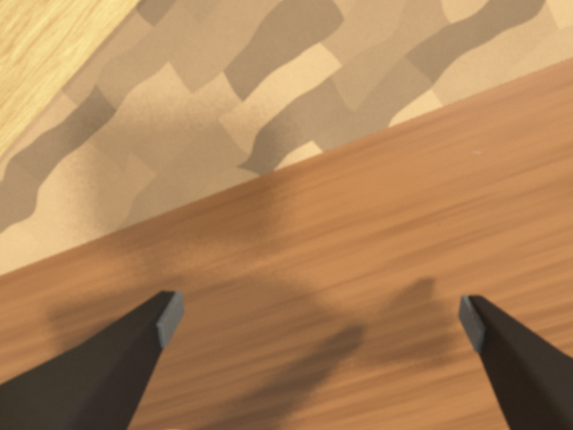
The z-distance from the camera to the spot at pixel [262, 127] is 4.4 inches.
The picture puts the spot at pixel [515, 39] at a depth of 3.9 inches.
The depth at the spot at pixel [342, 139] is 4.4 inches.
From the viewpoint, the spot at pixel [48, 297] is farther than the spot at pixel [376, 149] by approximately 1.1 inches.
